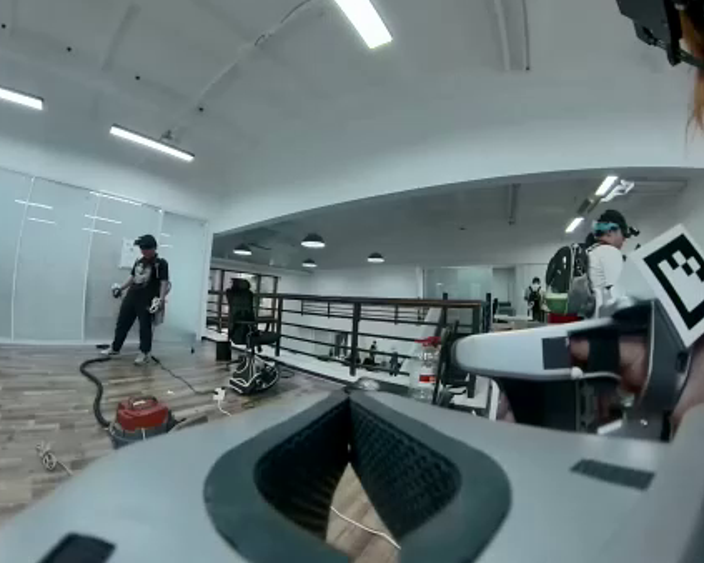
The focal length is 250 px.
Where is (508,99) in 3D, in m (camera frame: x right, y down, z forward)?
(1.726, -1.963, 2.085)

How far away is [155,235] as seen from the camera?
3813mm

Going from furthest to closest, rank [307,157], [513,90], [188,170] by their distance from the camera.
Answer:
[188,170] > [307,157] > [513,90]

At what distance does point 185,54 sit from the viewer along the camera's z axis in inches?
83.35

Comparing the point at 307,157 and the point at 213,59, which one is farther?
the point at 307,157

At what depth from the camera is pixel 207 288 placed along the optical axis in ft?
15.602

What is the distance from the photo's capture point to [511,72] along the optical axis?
2.045 m

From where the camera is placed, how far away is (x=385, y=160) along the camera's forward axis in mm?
2844

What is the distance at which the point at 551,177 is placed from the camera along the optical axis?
6.434ft

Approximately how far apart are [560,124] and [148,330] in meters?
5.407

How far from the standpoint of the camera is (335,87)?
9.578 feet

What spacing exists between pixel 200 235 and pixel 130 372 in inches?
123.08

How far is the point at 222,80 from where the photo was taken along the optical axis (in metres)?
2.676

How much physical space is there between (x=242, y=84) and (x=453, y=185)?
3.222m

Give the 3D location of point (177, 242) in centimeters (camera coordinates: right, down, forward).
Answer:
(-335.9, -71.4, 420.5)

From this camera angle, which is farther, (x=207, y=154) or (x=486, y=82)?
(x=207, y=154)

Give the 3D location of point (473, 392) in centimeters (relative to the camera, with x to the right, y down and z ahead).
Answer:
(115.4, 106.9, 218.4)

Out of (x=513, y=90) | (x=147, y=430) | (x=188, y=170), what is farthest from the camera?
(x=188, y=170)

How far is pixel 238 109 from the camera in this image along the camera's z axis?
10.743 feet

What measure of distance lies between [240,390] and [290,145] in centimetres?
371.8

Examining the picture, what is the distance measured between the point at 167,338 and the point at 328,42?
535.2 centimetres

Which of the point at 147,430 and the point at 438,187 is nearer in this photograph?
the point at 147,430

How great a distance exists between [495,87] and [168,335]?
6297 millimetres
